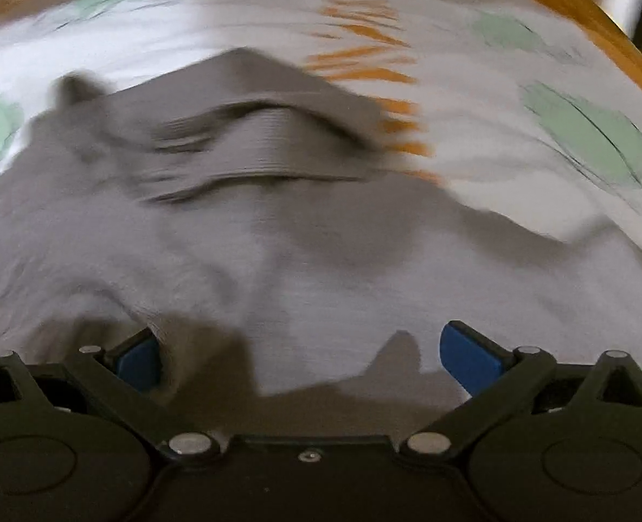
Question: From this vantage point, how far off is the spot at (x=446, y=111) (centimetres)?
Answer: Approximately 29.1 cm.

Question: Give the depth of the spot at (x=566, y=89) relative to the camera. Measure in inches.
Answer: Approximately 13.0 in.

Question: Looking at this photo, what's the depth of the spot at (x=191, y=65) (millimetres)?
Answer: Approximately 330 mm.

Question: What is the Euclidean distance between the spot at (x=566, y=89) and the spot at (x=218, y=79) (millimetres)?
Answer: Approximately 343 mm.

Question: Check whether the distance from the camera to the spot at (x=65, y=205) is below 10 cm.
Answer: Nope.

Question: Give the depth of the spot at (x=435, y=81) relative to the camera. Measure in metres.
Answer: Approximately 0.318 m.

